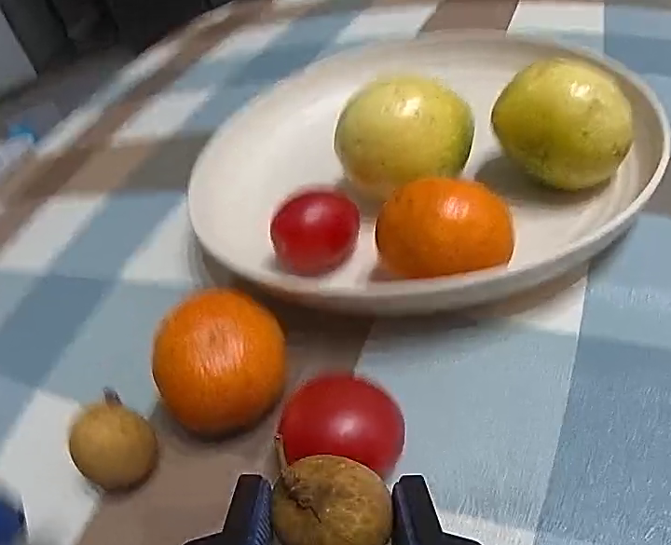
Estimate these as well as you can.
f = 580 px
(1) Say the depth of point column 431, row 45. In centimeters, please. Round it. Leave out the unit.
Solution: 29
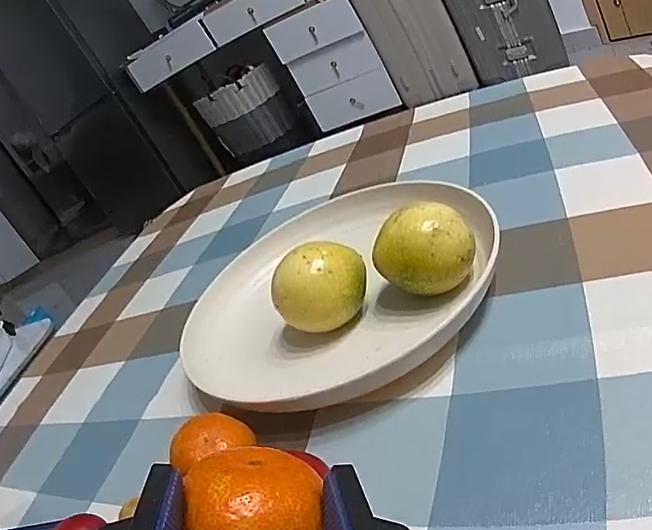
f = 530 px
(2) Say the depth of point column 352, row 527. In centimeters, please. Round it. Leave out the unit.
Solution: 9
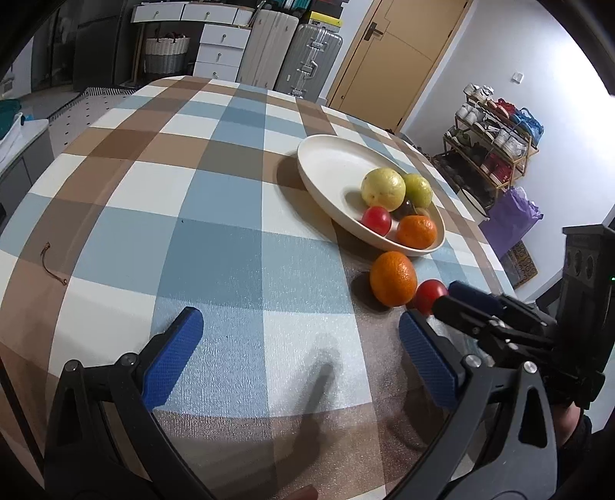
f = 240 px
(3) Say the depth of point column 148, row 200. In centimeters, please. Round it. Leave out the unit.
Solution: 18
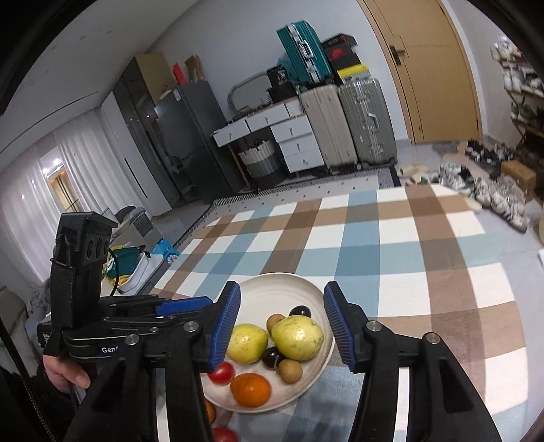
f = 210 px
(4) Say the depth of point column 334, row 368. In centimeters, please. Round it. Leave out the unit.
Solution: 18
